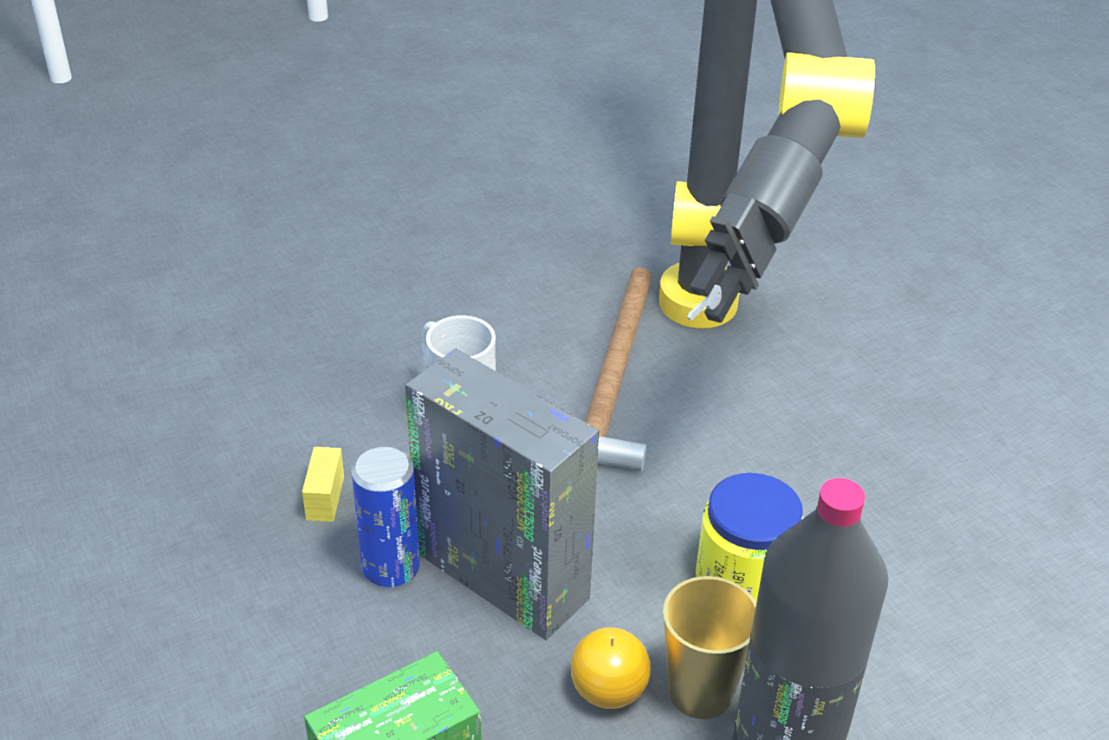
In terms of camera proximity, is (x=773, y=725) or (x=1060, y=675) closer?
(x=773, y=725)

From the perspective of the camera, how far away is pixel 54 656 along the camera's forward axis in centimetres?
121.8

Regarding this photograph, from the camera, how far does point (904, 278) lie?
1641 mm

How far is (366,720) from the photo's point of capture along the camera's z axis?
3.550 feet

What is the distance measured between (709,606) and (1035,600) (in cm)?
32.7

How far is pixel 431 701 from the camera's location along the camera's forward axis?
109.6cm

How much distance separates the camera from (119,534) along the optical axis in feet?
4.343

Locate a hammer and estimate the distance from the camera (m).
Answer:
(615, 374), 1.469 m

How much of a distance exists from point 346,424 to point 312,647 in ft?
0.923

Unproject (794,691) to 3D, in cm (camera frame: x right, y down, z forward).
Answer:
(17.4, 23.3, 102.9)

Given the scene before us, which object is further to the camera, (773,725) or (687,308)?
(687,308)

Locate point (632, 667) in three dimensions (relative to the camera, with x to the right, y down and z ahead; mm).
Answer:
(64, 243, 1155)

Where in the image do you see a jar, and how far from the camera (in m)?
[744, 527], 1.210 m

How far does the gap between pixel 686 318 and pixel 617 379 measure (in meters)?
0.136

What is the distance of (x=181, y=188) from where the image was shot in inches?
68.92

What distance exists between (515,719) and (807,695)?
0.269 metres

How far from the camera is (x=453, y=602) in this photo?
4.168ft

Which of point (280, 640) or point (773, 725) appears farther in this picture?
point (280, 640)

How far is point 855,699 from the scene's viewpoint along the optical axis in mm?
1062
